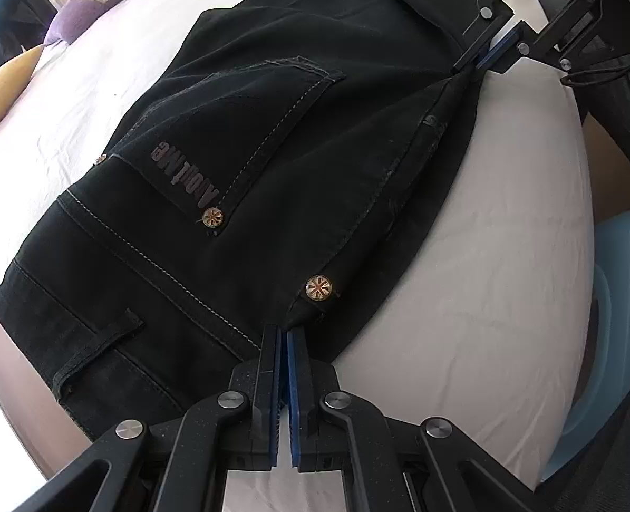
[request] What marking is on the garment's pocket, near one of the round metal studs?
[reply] Raised dark lettering
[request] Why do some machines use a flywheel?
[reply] A flywheel stores rotational energy and helps keep the machine's speed steady.
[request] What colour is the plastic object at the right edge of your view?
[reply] Light blue
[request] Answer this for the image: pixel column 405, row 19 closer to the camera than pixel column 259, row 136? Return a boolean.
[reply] false
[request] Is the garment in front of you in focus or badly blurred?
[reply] The garment is in reasonably clear focus, with its stitching and buttons easy to see.
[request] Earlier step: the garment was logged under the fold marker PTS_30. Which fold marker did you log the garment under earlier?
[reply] I logged the garment under fold marker PTS_30.
